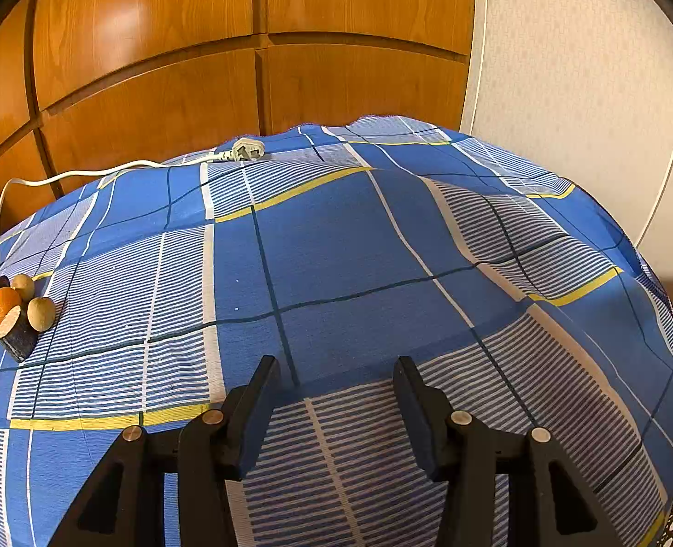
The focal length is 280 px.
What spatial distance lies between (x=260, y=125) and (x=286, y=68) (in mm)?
100

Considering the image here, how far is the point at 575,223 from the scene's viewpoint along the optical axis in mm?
245

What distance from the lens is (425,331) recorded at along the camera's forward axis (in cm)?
13.8

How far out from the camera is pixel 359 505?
75mm

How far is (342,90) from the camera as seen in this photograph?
38.8 centimetres

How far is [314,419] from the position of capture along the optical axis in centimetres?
10.3

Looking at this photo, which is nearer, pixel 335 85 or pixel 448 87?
pixel 335 85

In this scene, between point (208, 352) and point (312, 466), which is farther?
point (208, 352)

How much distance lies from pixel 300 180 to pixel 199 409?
0.18m

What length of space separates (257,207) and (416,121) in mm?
350

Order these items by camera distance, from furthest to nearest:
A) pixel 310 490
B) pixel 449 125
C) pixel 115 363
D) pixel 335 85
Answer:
pixel 449 125 → pixel 335 85 → pixel 115 363 → pixel 310 490

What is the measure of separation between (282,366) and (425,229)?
138mm

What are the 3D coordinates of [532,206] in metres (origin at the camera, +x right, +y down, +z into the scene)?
(0.221, -0.078, 0.259)

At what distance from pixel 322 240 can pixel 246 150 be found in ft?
0.57

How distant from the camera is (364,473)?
8.5 cm

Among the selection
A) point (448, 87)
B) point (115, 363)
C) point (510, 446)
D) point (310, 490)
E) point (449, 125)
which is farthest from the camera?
point (449, 125)

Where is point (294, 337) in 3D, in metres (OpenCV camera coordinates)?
(-0.021, 0.031, 0.134)

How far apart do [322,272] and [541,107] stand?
1.542 ft

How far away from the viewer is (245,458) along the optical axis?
2.46 inches

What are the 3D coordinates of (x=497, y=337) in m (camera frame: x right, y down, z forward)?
(0.087, 0.033, 0.132)

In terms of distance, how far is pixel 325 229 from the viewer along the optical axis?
0.20 meters

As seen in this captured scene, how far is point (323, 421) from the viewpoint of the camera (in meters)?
0.10

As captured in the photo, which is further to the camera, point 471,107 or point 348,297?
point 471,107
